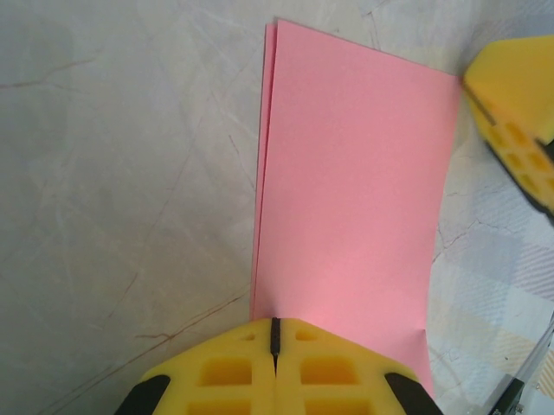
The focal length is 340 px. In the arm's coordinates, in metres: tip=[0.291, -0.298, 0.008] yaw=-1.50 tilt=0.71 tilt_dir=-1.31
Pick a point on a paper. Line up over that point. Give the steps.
Paper: at (357, 125)
Going straight down, the gripper lands at: (273, 336)
Error right in the image ≈ 0.028 m
Error up in the image ≈ 0.054 m
Image right, in the arm's axes = (cos(yaw), sin(yaw)) = (cos(-1.50), sin(-1.50)) = (0.071, -0.997)
Image up, in the arm's axes = (-sin(yaw), cos(yaw)) = (0.997, 0.071)
Move = error right × image right + error up × image up = 0.028 × (0.071, -0.997) + 0.054 × (0.997, 0.071) = (0.056, -0.024) m
Target = tip + move = (0.291, -0.298) + (0.056, -0.024) = (0.347, -0.322) m
Length of the move = √(0.056² + (-0.024)²) = 0.061 m
Already lined up (within 0.02 m)? 0.061 ≥ 0.02, so no
